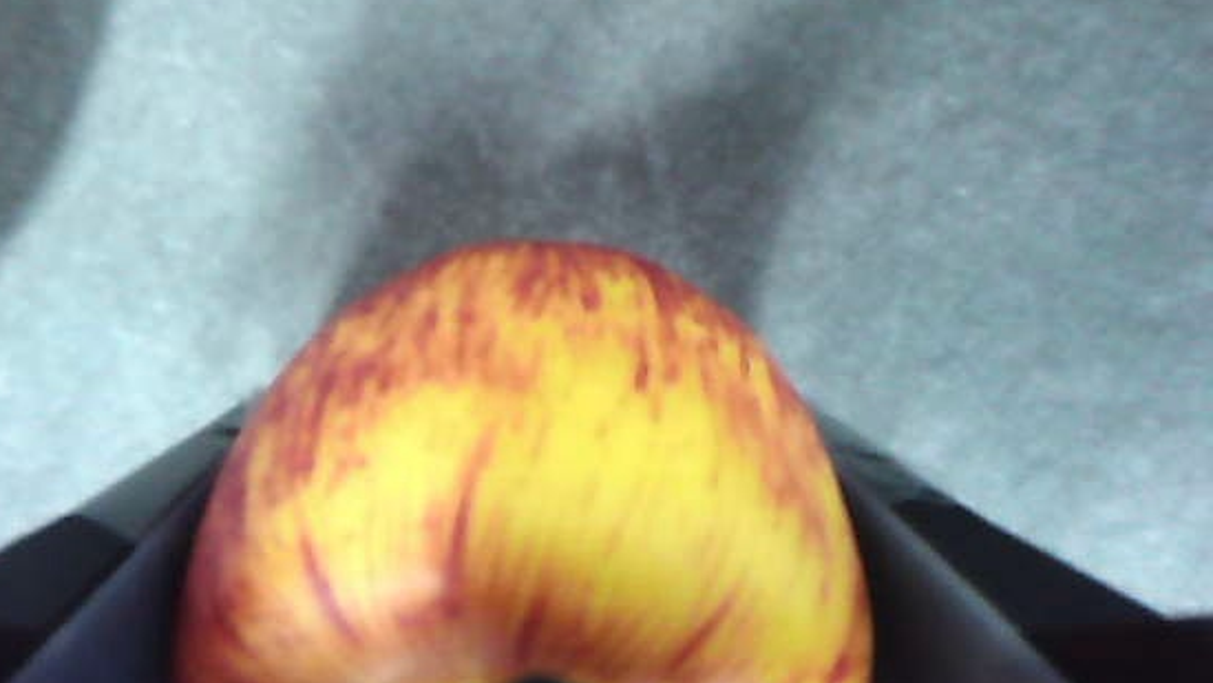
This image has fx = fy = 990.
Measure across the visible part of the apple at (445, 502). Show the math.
Actual size ≈ 5.8 cm
Edges: (208, 502), (842, 502)
Size in the image = 842 − 208 = 634 px
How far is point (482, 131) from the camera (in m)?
0.134
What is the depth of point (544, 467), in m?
0.078
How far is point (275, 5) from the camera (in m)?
0.129
